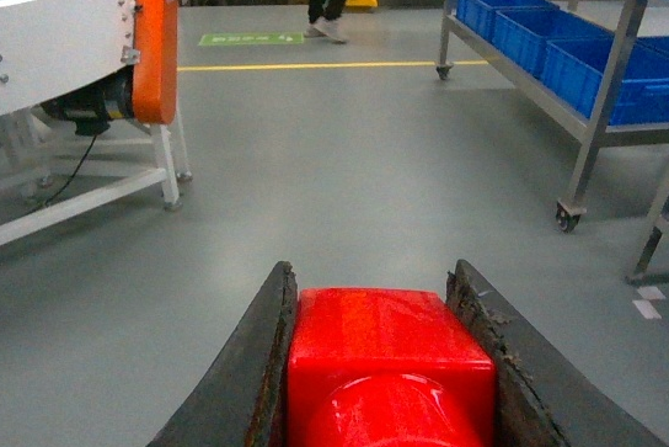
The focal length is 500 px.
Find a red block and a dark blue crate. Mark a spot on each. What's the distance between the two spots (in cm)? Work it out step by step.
Red block: at (384, 335), depth ≈ 7.8 cm
Dark blue crate: at (478, 3), depth ≈ 239.9 cm
Difference across the image ≈ 111.3 cm
Depth difference = 239.9 - 7.8 = 232.1 cm
Straight-line distance = √(difference across the image² + depth difference²) = √(111.3² + 232.1²) = 257.4 cm
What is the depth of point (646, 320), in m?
1.392
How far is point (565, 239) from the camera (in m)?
1.701
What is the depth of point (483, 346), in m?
0.075
